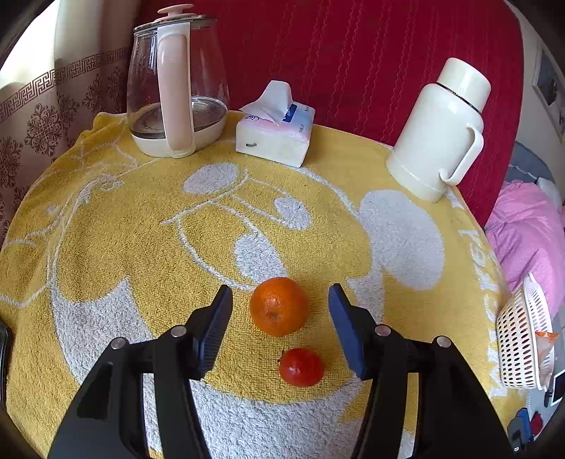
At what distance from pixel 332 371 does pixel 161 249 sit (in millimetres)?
166

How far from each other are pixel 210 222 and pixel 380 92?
695 mm

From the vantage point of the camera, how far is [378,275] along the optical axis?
0.626 feet

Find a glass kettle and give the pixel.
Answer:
(176, 81)

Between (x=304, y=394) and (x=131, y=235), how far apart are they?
190 millimetres

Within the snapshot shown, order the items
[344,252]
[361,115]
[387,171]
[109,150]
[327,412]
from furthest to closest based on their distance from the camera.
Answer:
[361,115], [387,171], [109,150], [344,252], [327,412]

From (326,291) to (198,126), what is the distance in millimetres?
240

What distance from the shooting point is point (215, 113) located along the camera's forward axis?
0.257 metres

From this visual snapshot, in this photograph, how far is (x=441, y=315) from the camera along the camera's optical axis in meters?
0.171

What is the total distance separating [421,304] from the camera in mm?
177

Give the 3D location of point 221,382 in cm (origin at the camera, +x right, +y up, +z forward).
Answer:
(-3.9, -9.8, 11.5)

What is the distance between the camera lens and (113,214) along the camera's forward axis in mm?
171

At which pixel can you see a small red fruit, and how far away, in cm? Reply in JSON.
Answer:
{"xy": [301, 366], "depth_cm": 11.3}

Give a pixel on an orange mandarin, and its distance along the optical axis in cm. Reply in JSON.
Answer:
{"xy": [279, 306], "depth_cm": 12.5}

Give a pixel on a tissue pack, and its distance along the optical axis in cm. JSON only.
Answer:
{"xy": [276, 130], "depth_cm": 24.3}

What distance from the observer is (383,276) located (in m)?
0.191

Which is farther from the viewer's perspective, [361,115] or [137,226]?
[361,115]

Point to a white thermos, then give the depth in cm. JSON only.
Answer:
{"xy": [442, 130], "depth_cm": 22.1}

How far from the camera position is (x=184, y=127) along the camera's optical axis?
0.607ft

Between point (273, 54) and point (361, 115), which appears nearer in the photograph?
point (273, 54)

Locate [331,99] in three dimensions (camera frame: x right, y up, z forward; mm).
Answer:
(161, 417, 576)

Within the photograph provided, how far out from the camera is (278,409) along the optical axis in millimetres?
109
